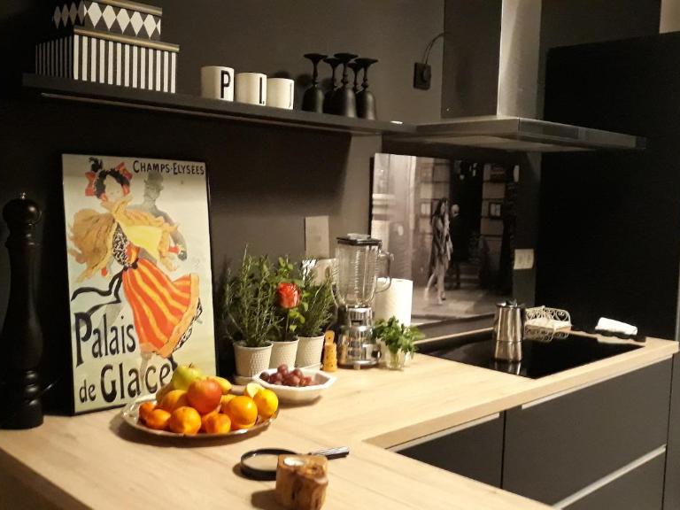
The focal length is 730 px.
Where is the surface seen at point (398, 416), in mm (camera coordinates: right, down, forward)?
(143, 394, 1789)

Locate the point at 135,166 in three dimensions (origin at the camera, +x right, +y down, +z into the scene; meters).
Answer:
(-0.52, -0.23, 1.85)

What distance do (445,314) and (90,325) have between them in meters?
1.54

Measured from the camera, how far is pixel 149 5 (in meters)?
1.73

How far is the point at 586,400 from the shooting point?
2411 millimetres

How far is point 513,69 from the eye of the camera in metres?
2.61

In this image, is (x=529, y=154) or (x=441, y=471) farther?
(x=529, y=154)

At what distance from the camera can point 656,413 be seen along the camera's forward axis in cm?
285

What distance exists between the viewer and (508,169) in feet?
10.3

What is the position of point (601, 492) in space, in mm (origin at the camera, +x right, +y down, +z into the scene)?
(882, 803, 2509)

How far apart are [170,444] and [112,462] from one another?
0.48 ft

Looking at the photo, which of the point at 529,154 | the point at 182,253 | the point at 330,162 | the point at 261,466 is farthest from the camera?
the point at 529,154

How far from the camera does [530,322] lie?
121 inches

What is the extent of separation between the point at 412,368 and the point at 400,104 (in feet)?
3.17

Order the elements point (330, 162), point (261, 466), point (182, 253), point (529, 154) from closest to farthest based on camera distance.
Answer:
point (261, 466) → point (182, 253) → point (330, 162) → point (529, 154)

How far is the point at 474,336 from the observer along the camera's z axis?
9.65 feet

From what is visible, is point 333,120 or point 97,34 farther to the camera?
point 333,120

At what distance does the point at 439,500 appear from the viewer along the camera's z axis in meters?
1.30

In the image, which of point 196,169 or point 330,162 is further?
point 330,162

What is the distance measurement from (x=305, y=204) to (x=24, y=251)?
39.1 inches

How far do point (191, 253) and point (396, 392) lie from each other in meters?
0.68

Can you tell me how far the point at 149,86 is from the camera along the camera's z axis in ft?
5.37

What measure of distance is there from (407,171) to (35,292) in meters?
1.42
